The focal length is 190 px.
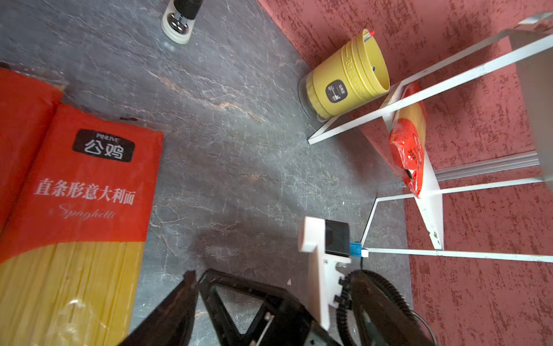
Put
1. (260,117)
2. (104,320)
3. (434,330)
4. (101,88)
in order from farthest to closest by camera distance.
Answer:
(434,330), (260,117), (101,88), (104,320)

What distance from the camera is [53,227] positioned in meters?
0.142

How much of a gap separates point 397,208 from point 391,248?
0.576 feet

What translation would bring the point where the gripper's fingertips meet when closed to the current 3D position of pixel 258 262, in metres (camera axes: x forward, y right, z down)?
(0.189, -0.022, 0.072)

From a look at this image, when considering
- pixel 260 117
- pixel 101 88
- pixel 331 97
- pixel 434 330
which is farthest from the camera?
pixel 434 330

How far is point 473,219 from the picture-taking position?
67.5 centimetres

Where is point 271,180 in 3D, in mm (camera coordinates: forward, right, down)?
(334, -5, 13)

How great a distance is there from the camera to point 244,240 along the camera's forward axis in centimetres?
27.4

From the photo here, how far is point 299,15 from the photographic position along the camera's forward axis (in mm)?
444

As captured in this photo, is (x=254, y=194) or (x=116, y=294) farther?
(x=254, y=194)

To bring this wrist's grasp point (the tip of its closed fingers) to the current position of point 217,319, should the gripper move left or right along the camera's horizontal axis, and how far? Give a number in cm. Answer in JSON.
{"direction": "left", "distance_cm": 4.6}

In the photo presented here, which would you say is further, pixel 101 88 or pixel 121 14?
pixel 121 14

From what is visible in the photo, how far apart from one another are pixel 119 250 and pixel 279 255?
8.31 inches

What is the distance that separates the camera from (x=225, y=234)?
0.845 ft

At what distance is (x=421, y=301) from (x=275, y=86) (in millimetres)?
827

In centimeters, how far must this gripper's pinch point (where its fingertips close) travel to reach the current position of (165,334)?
4.6

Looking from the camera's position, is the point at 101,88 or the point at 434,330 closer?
the point at 101,88

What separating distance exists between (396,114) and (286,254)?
0.919 feet

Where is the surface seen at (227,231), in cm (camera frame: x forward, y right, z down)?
(26.1, -6.3, 7.4)

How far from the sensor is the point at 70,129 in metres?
0.160

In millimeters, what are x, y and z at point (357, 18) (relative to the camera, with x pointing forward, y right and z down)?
(426, 184, -314)

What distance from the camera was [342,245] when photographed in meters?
0.184

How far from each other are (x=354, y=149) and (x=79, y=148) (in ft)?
1.954

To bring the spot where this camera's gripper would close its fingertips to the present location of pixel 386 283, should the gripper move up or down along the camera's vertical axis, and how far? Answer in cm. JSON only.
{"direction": "down", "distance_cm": 3.8}

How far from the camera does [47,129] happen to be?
0.509 ft

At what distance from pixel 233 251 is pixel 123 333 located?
0.414ft

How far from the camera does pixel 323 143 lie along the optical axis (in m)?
0.476
